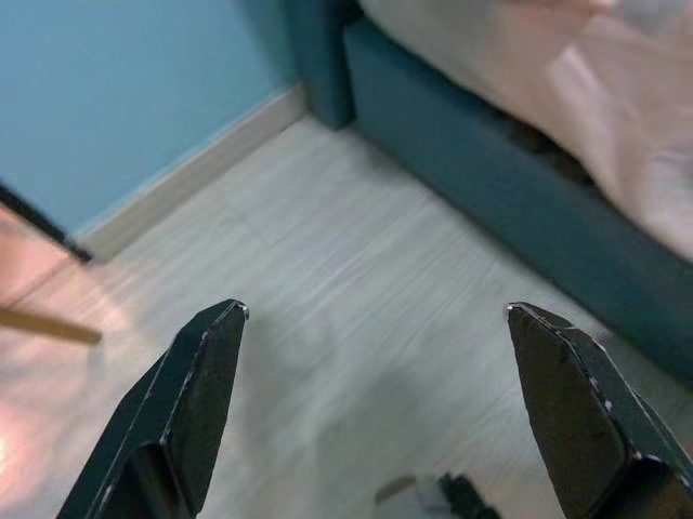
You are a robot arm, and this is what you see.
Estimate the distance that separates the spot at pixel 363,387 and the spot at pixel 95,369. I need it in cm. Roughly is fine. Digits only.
39

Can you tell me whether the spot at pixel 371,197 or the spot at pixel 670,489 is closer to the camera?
spot at pixel 670,489

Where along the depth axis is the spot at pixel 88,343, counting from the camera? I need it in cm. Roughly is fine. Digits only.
66

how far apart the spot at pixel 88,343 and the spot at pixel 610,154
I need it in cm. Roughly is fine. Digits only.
71

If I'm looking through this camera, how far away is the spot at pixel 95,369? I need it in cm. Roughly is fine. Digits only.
64

